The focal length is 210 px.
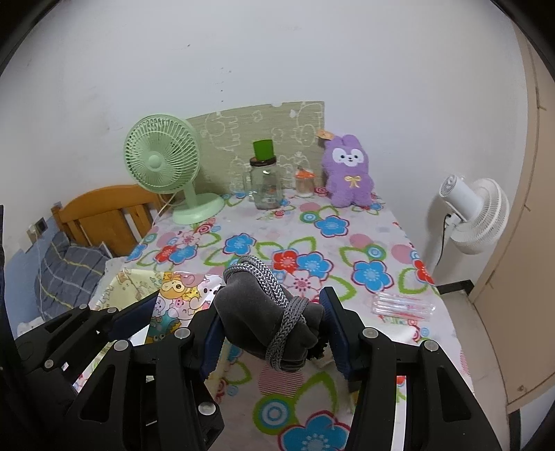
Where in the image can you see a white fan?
[472, 212]

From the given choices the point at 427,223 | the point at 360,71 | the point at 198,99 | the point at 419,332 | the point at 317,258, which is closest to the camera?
the point at 419,332

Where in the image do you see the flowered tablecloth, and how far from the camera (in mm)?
(333, 226), 497 mm

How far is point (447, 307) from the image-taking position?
3.084 feet

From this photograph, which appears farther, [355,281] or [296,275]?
[296,275]

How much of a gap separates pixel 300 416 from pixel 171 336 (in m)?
0.220

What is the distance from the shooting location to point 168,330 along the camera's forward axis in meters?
0.116

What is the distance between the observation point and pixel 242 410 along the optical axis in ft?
0.649

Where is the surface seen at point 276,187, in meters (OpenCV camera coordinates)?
(0.002, -0.134, 0.565)

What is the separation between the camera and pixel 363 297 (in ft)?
1.054

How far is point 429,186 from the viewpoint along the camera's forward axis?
64.3 centimetres

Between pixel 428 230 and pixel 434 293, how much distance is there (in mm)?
606

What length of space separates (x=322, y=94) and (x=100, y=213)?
1.040 metres

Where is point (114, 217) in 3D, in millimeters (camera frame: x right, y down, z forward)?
(-731, -92, 765)

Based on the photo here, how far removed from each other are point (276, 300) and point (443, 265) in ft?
3.962

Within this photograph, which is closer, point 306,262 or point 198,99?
point 306,262

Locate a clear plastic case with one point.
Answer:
(402, 305)

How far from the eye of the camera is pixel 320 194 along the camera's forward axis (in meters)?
0.636

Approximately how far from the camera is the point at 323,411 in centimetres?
18.9

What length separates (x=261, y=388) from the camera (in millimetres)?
224
